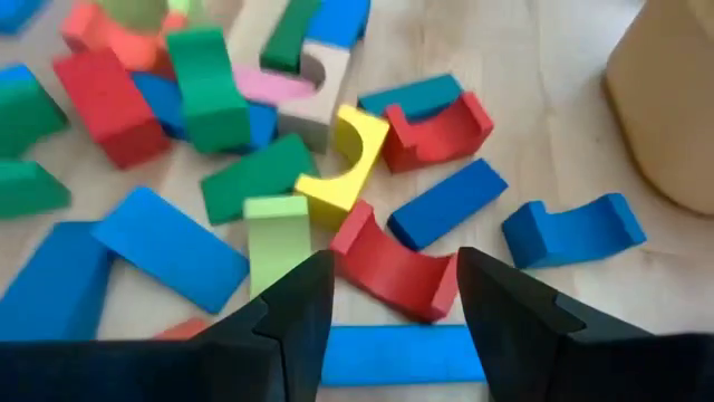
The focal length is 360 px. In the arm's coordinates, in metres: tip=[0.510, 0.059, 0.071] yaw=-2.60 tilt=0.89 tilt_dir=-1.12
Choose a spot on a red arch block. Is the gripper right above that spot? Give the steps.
Red arch block: at (407, 278)
Where the gripper would land: (364, 318)
Gap right in the image ≈ 0.020 m
Gap up in the image ≈ 0.018 m
Image right, in the arm's axes = (cos(yaw), sin(yaw)) = (cos(-2.60), sin(-2.60)) = (-0.857, -0.516)
Image up, in the arm's axes = (-sin(yaw), cos(yaw)) = (0.516, -0.857)
Move = gap right × image right + gap up × image up = 0.020 × (-0.857, -0.516) + 0.018 × (0.516, -0.857) = (-0.008, -0.026) m
New position = tip + move = (0.510, 0.059) + (-0.008, -0.026) = (0.502, 0.033) m
Length of the move = √((-0.008)² + (-0.026)²) = 0.027 m
Lined up (within 0.02 m)? 0.027 ≥ 0.02, so no
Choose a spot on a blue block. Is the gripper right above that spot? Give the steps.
Blue block: at (152, 235)
Where the gripper would land: (364, 318)
Gap right in the image ≈ -0.099 m
Gap up in the image ≈ 0.028 m
Image right, in the arm's axes = (cos(yaw), sin(yaw)) = (cos(-2.60), sin(-2.60)) = (-0.857, -0.516)
Image up, in the arm's axes = (-sin(yaw), cos(yaw)) = (0.516, -0.857)
Move = gap right × image right + gap up × image up = -0.099 × (-0.857, -0.516) + 0.028 × (0.516, -0.857) = (0.099, 0.027) m
New position = tip + move = (0.510, 0.059) + (0.099, 0.027) = (0.609, 0.086) m
Length of the move = √(0.099² + 0.027²) = 0.103 m
Lined up (within 0.02 m)? 0.103 ≥ 0.02, so no
